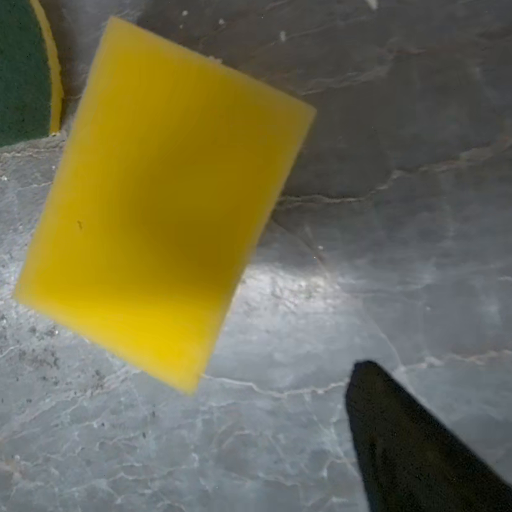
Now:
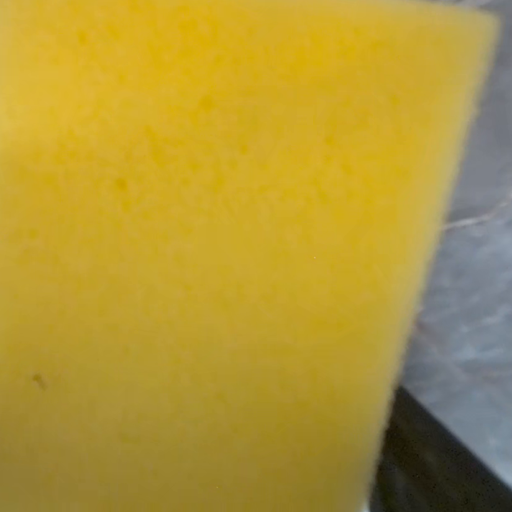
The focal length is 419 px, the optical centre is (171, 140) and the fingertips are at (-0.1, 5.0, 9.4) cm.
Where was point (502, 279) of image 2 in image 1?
[369, 237]
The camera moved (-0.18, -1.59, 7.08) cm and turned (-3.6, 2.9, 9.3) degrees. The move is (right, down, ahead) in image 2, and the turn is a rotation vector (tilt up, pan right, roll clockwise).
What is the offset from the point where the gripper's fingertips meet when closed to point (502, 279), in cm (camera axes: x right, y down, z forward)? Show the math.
In image 1: (369, 237)
Lens distortion: small
With the camera's turn undone = (369, 237) rotated by (3.6, -2.9, -9.3) degrees = (352, 178)
Shift in x = 352 - 502 = -150 px
Pixels from centre = 352 - 171 = 181 px
Depth = (focal length · move right - pixels from centre · move ahead) / shift = (419 · (-0.18) - 181 · 7.08) / (-150) = (-75.42 - 1281.48) / (-150) = -1356.9 / (-150) = 9.0 cm
Right of the camera ≈ 7.1 cm
Down from the camera ≈ 2.8 cm
From the fingertips = (right, down, depth) - fingertips = (7.1, 2.8, 9.0) - (-0.1, 5.0, 9.4) = (7.2, -2.2, -0.4) cm
Would closing now pinch that exact spot? no
